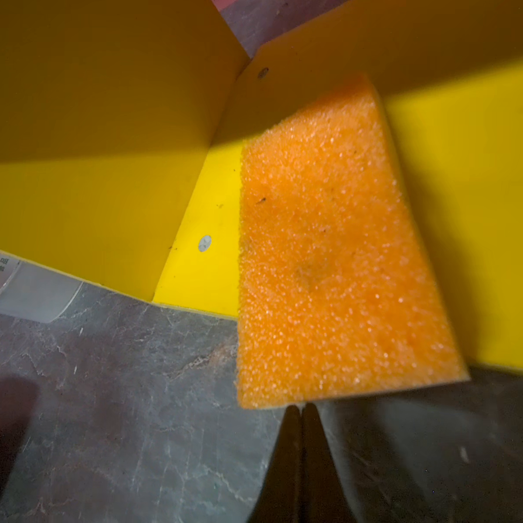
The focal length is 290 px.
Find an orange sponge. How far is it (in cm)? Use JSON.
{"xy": [335, 253], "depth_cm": 10.1}
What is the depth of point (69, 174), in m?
0.14
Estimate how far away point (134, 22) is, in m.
0.16
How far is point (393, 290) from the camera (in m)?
0.09
